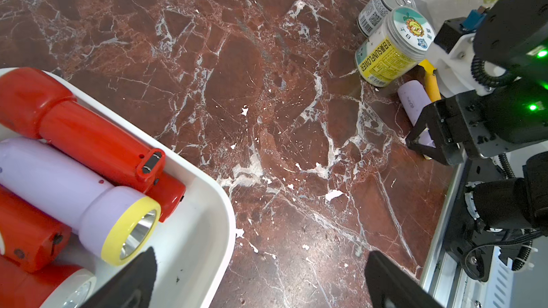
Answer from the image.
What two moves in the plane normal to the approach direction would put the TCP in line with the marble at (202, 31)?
8.5 centimetres to the left / 6.4 centimetres up.
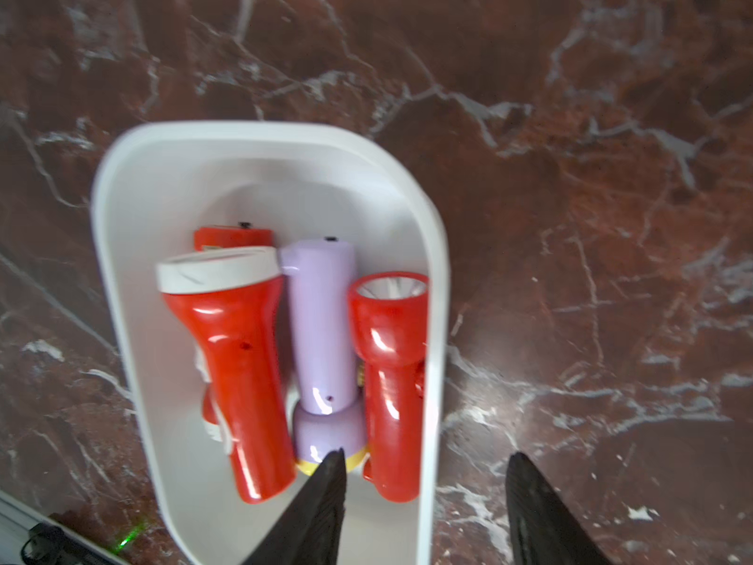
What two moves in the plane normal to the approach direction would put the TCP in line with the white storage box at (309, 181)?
6.6 centimetres to the left / 5.6 centimetres up.
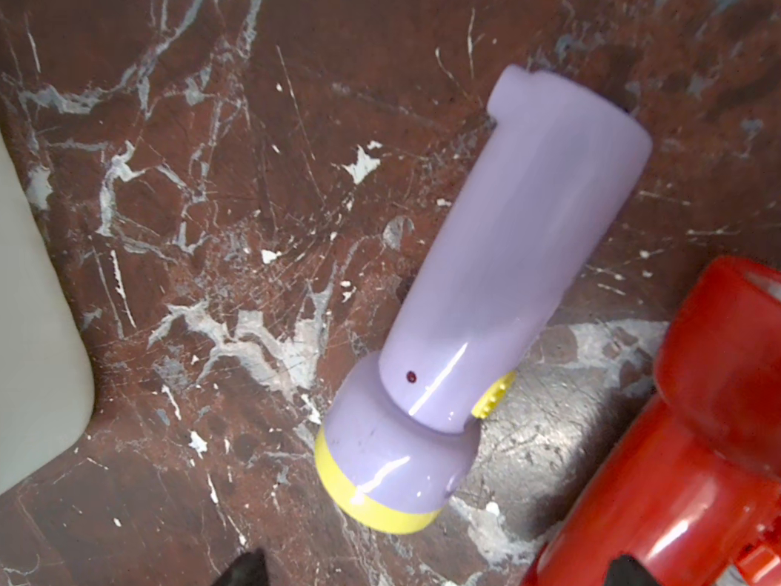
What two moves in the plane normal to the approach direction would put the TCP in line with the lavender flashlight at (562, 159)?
2.9 centimetres to the right / 6.2 centimetres up.
